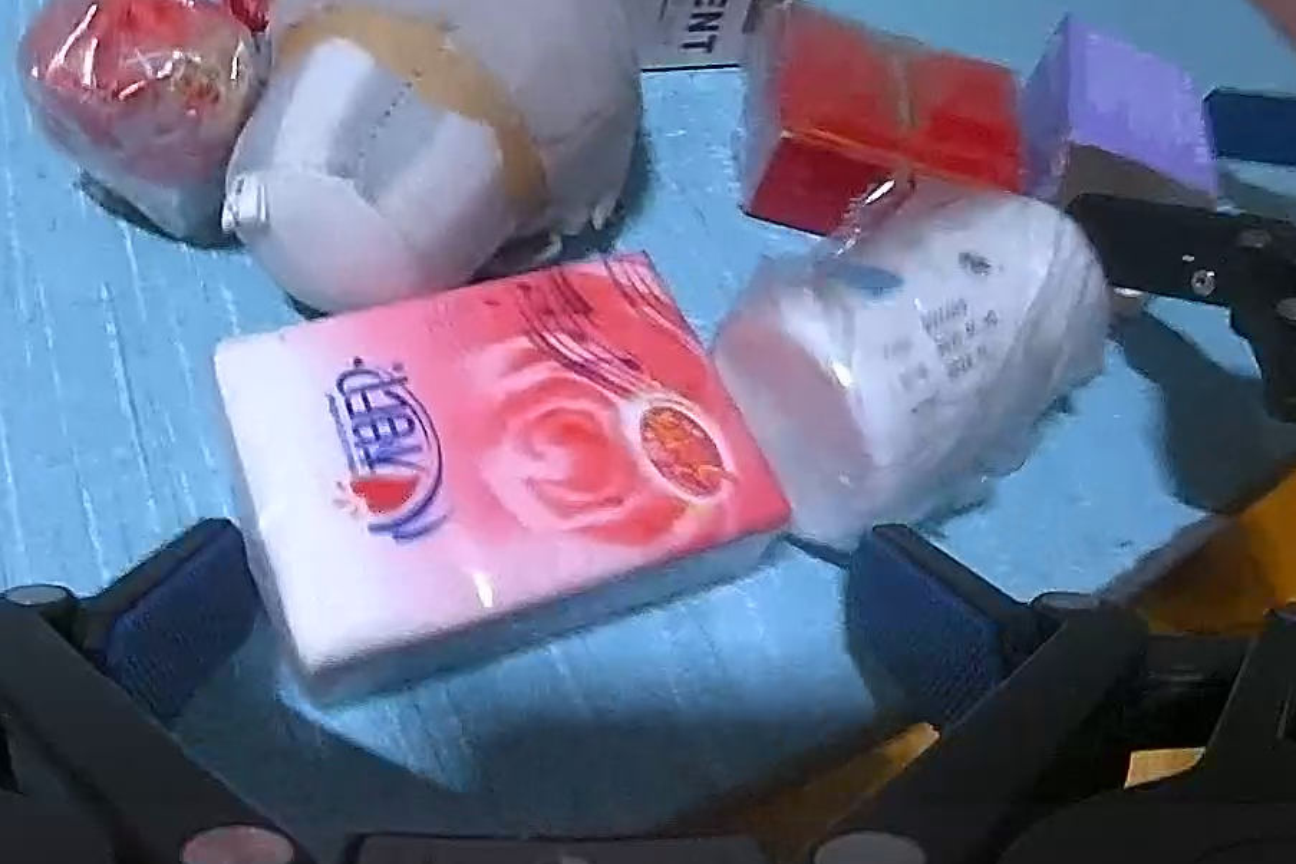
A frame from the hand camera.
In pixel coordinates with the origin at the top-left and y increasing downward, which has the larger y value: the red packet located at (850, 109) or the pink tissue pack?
the pink tissue pack
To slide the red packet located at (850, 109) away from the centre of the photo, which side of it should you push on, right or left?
left
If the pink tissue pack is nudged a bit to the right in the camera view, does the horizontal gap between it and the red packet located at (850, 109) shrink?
yes
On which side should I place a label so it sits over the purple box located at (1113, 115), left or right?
right
